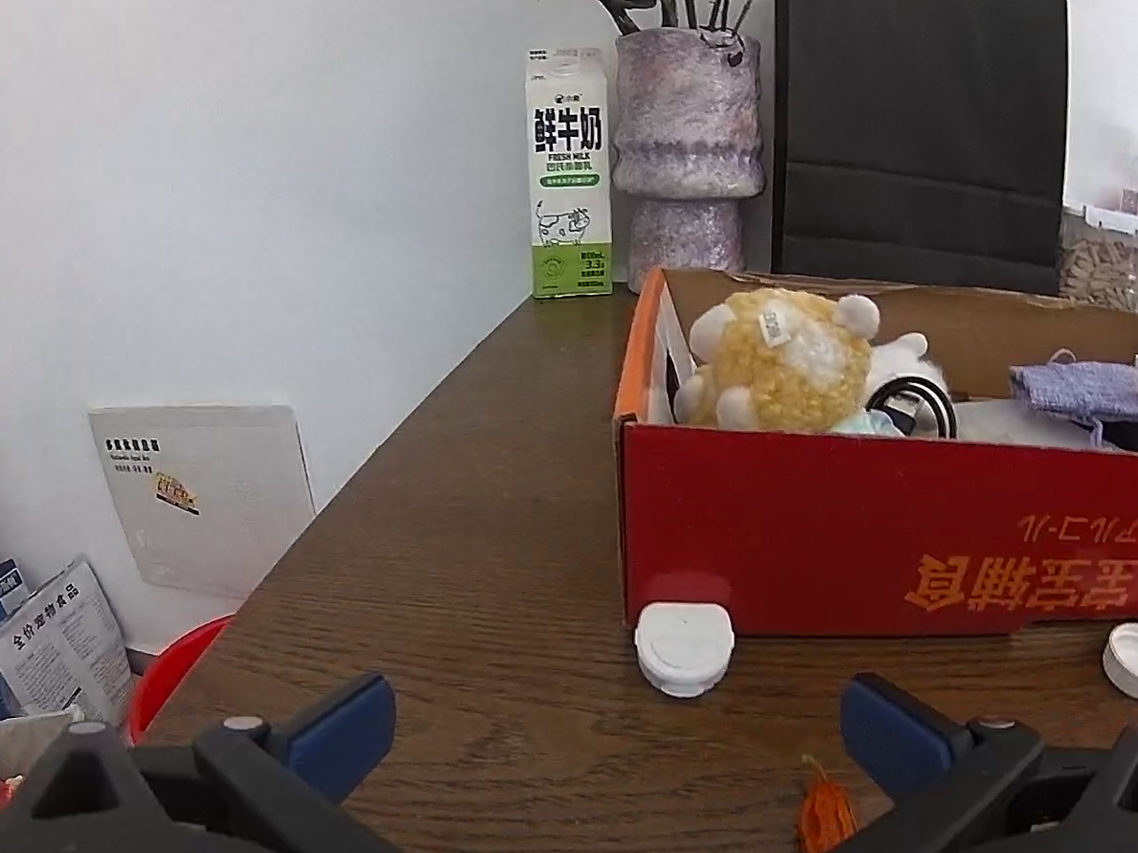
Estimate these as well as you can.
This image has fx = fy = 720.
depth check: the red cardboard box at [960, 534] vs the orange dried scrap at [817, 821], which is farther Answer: It would be the red cardboard box.
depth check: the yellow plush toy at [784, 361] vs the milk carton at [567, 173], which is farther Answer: It would be the milk carton.
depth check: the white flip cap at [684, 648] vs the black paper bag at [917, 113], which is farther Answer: It would be the black paper bag.
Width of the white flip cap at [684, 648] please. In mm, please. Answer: It's about 28 mm across.
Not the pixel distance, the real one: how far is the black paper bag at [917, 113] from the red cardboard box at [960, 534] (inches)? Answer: It's about 19.2 in.
